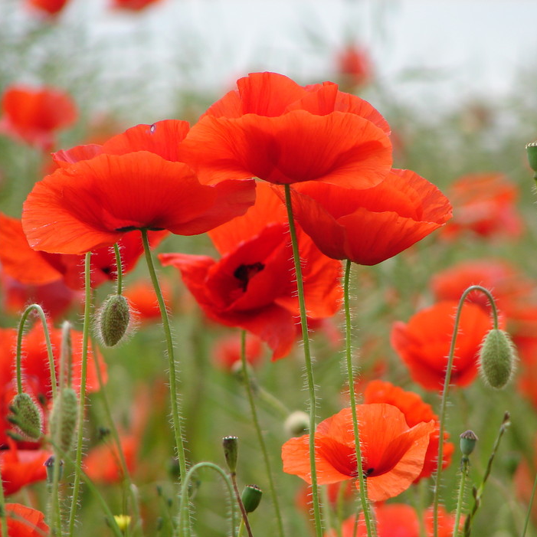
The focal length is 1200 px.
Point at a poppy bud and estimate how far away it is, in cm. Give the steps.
Pixel: (64, 419)
Edges: (61, 454), (67, 387)
Size in the image = sqrt((67 - 61)^2 + (454 - 387)^2) = 67 px
Real size: about 1.9 cm
Depth = focal length * real size / size in the image = 1200 * 1.9 / 67 = 34.0 cm
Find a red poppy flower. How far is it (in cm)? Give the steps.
Pixel: (129, 194)
Edges: (23, 212), (253, 182)
Size in the image = sqrt((253 - 23)^2 + (212 - 182)^2) = 232 px
Real size: about 7.5 cm
Depth = focal length * real size / size in the image = 1200 * 7.5 / 232 = 38.8 cm
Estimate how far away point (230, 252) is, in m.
0.449
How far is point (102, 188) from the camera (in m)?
0.382
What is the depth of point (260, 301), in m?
0.449
